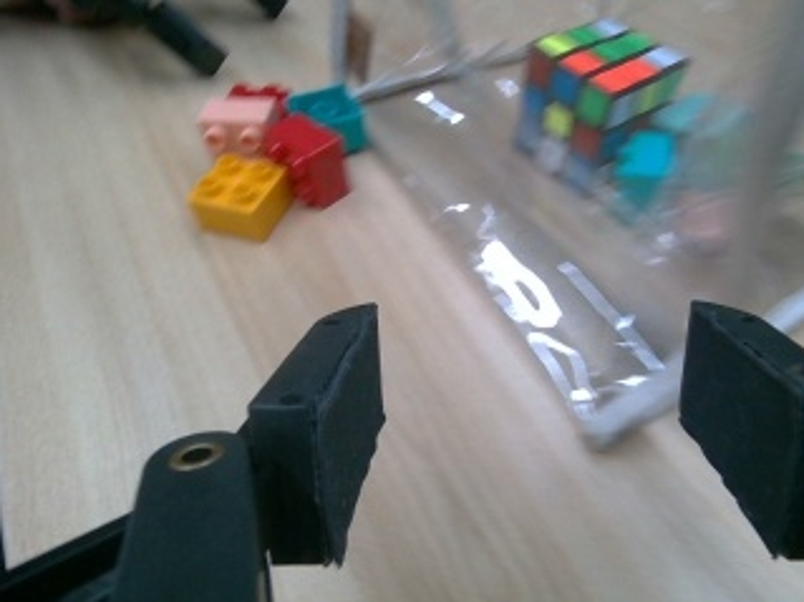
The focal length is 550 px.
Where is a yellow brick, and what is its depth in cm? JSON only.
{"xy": [240, 197], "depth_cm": 23.2}
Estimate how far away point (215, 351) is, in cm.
20.9
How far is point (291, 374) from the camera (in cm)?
7.4
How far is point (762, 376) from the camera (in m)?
0.077
